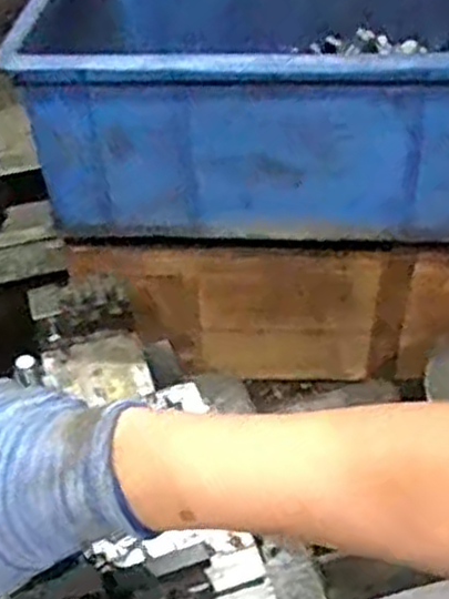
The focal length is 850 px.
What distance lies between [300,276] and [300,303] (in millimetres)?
29

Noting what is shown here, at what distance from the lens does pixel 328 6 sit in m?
0.80

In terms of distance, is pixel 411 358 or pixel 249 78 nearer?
pixel 249 78

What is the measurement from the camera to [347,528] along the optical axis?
30.7 centimetres

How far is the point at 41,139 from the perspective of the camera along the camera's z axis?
604mm

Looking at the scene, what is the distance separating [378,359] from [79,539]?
445 millimetres

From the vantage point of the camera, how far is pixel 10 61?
566 millimetres

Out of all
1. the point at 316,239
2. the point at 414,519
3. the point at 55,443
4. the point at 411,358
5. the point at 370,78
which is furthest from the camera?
the point at 411,358

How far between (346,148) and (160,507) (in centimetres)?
33.9

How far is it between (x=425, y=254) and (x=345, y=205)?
79mm

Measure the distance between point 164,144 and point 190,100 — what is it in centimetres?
3.8

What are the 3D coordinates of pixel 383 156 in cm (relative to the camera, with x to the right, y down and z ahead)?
(11.0, -9.8, 59.3)

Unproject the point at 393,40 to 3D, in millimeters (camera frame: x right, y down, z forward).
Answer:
(155, -237, 798)

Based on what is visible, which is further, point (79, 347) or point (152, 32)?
point (152, 32)

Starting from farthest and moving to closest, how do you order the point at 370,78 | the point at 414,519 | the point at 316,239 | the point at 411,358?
the point at 411,358 → the point at 316,239 → the point at 370,78 → the point at 414,519

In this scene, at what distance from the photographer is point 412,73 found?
0.55 metres

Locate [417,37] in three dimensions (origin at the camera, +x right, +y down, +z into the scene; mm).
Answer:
(175, -237, 786)

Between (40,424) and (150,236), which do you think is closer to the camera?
(40,424)

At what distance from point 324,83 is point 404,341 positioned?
255 millimetres

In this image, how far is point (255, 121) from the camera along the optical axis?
58.7cm

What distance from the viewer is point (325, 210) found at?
629 millimetres

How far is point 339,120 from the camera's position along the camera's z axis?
1.899 ft

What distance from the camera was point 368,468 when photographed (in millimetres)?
298
